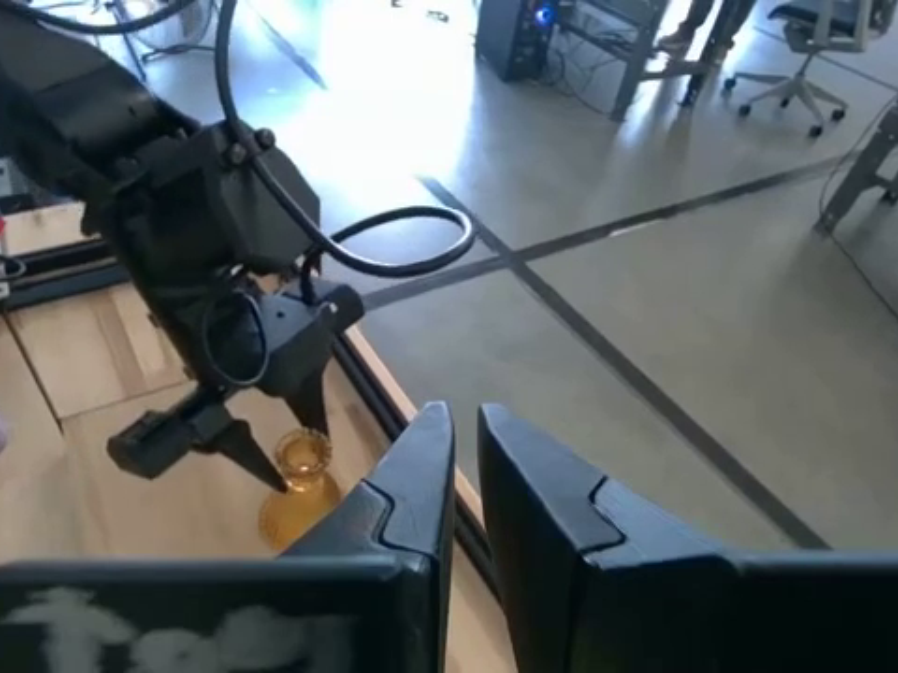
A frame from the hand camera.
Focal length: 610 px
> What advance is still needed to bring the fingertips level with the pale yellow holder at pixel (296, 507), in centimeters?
about 27.8cm
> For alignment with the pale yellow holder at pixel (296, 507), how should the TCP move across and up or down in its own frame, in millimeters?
102mm left / 224mm down
